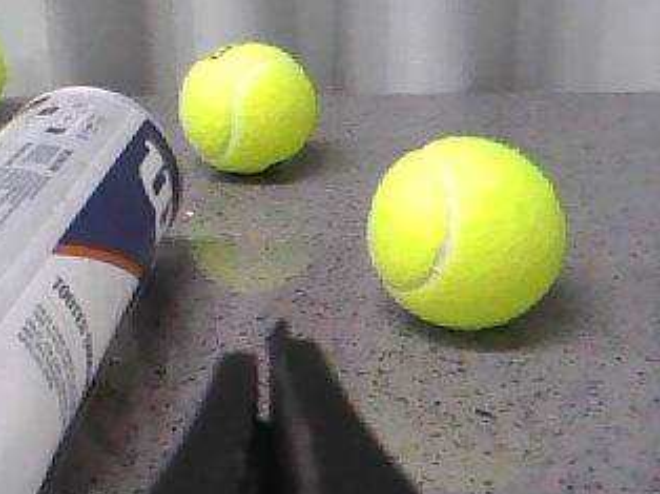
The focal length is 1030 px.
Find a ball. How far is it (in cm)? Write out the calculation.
Pixel: (465, 234)
Edges: (368, 234), (566, 234)
Size in pixels = 566 − 368 = 198 px
Real size ≈ 6.6 cm
Depth = focal length × real size / size in pixels = 1030 × 6.6 / 198 = 34.3 cm
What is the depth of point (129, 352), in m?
0.354
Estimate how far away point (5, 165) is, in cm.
32.7
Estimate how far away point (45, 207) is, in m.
0.305
